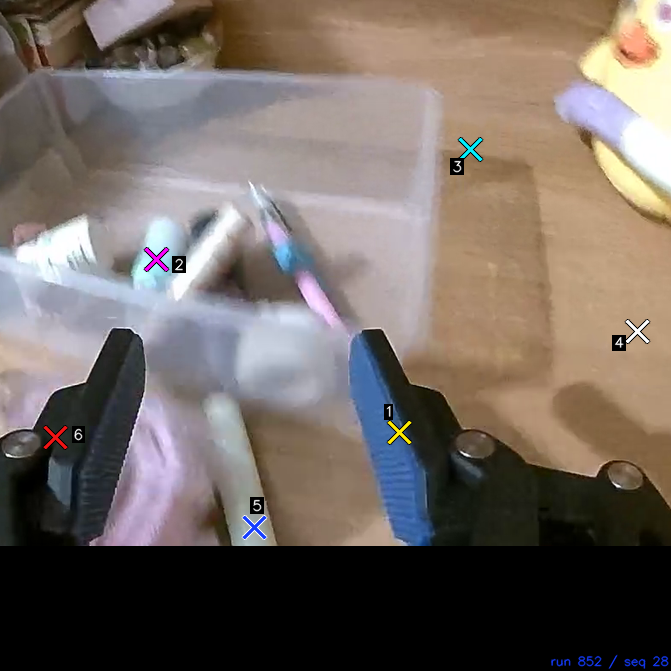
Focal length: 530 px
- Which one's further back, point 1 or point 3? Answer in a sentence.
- The more distant is point 3.
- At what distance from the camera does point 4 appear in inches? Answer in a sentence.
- The depth is 9.7 inches.
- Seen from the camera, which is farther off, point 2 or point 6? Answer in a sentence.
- Point 2 sits farther back.
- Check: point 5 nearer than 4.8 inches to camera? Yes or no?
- No
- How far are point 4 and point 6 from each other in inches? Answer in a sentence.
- I'd say 10.5 inches.
